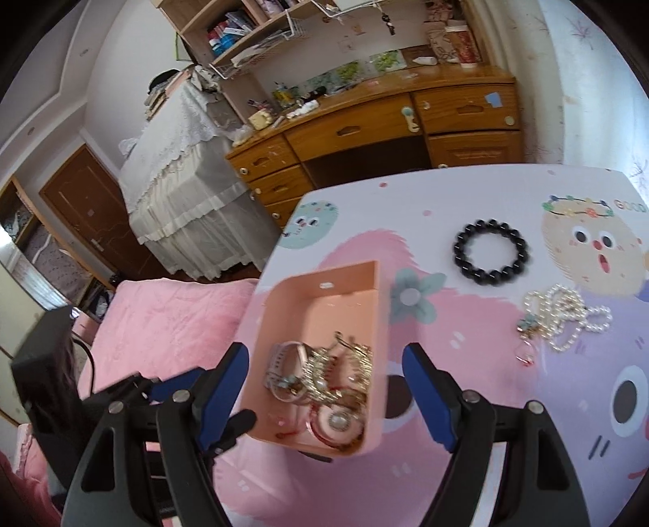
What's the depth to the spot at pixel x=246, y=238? approximately 1.282 meters
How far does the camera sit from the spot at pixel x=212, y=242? approximately 1.455 meters
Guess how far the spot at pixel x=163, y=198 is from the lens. approximately 1.235 meters
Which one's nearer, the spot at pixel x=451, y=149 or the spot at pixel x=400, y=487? the spot at pixel x=400, y=487
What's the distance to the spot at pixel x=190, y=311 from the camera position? approximately 0.680 meters
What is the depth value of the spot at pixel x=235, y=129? approximately 1.007 meters
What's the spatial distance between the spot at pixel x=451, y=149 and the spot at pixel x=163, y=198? approximately 1.529 meters
